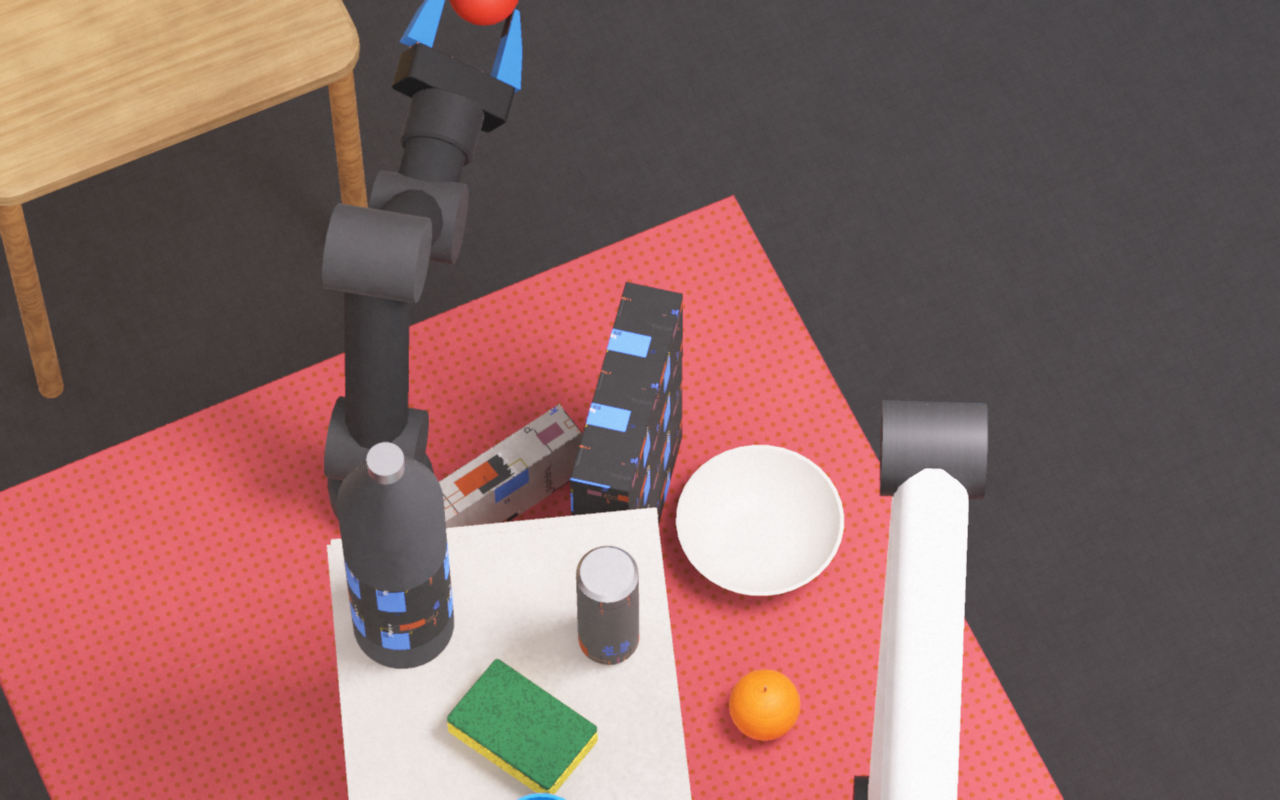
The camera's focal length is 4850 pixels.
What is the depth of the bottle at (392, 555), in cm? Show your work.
Real size ~ 8.6 cm
Opposite edges: (344, 560), (447, 550)
Size in pixels = sqrt((447 - 344)**2 + (560 - 550)**2) = 103 px
Depth = focal length * real size / size in pixels = 4850 * 8.6 / 103 = 405.0 cm
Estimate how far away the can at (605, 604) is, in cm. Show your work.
Real size ~ 5.1 cm
Opposite edges: (577, 605), (638, 604)
Size in pixels = sqrt((638 - 577)**2 + (605 - 604)**2) = 61 px
Depth = focal length * real size / size in pixels = 4850 * 5.1 / 61 = 405.5 cm
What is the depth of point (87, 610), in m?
4.52
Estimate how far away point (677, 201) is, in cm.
557.8
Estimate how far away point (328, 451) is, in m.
4.46
